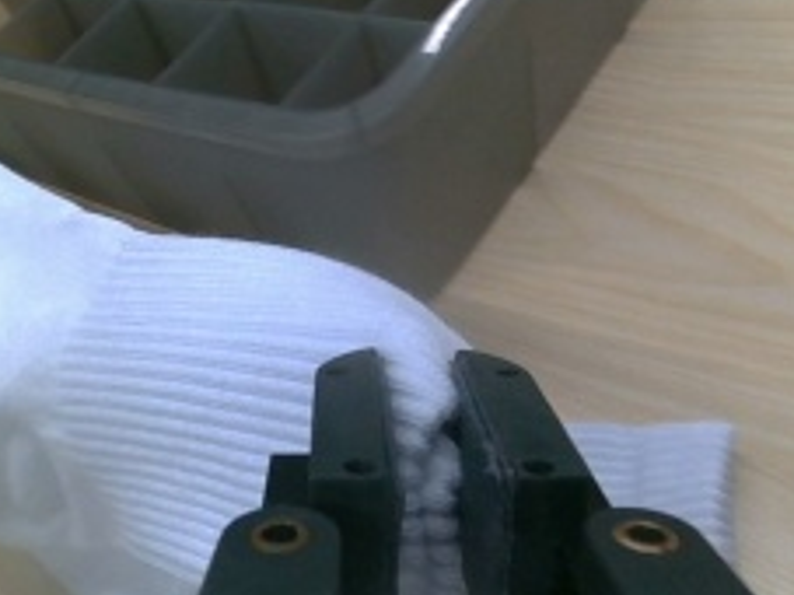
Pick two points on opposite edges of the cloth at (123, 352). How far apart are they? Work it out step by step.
Real size ≈ 8.4 cm
Edge pixels: (47, 564), (167, 235)
Apparent size = √((167 - 47)² + (564 - 235)²) = 350 px
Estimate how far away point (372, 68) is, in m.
0.252
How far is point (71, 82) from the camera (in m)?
0.213
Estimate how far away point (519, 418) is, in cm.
8.8
